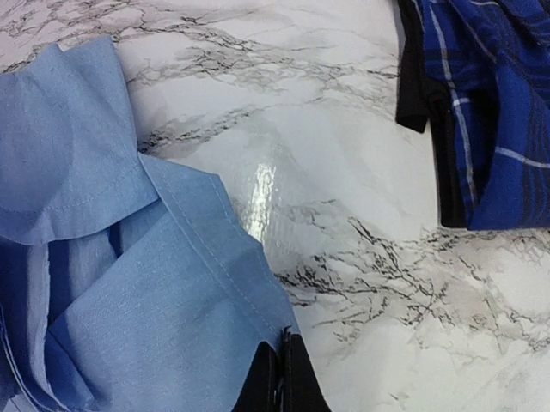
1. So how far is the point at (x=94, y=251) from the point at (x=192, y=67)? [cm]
roughly 13.7 centimetres
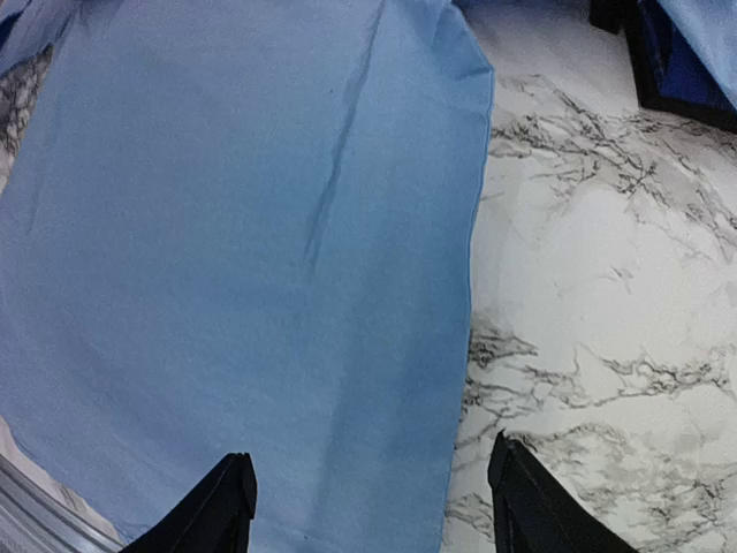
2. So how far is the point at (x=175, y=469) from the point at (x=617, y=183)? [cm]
roughly 32.2 centimetres
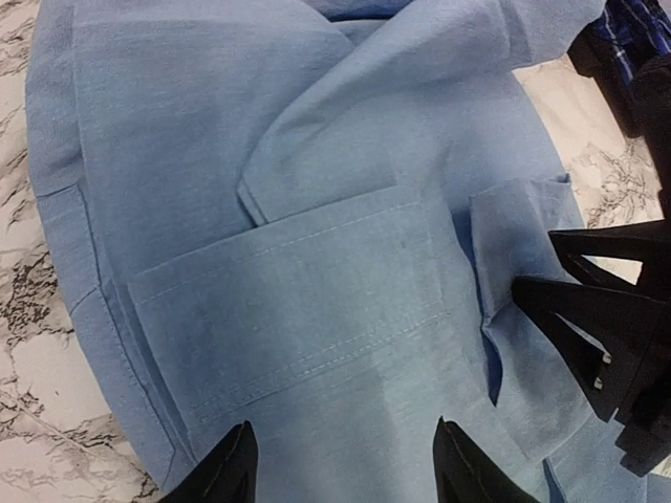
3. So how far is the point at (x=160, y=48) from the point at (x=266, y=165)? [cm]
roughly 5.5 centimetres
